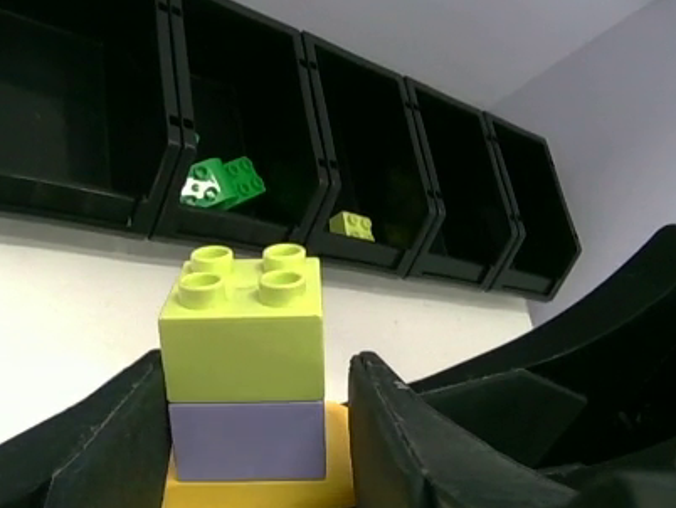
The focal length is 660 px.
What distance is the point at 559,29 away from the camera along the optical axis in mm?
753

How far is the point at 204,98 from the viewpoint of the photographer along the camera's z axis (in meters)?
0.53

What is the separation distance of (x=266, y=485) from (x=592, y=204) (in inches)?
27.52

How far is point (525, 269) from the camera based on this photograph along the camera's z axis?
695 millimetres

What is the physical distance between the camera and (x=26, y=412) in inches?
13.40

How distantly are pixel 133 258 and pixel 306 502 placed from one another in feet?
1.06

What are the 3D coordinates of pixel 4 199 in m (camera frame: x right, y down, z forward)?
(-0.183, -0.030, 0.348)

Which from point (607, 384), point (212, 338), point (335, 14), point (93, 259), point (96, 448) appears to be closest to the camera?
point (96, 448)

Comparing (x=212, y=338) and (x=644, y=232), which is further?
(x=644, y=232)

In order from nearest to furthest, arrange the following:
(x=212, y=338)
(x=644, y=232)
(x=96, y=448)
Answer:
(x=96, y=448)
(x=212, y=338)
(x=644, y=232)

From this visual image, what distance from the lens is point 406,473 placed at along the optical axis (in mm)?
79

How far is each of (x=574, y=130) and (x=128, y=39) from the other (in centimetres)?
53.1

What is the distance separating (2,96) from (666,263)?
39.1cm

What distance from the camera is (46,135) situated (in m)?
0.42

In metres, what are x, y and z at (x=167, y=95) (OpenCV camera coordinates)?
(-0.104, -0.096, 0.397)

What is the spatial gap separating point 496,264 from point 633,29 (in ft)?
1.06

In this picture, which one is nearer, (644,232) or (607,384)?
(607,384)

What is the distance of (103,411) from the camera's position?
0.10 meters

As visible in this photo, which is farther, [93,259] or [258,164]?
[258,164]

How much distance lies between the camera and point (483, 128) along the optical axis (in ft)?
2.20

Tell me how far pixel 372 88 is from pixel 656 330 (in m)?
0.45

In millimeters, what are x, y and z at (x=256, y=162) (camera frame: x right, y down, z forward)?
(-66, -73, 527)

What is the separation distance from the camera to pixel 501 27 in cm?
72.9
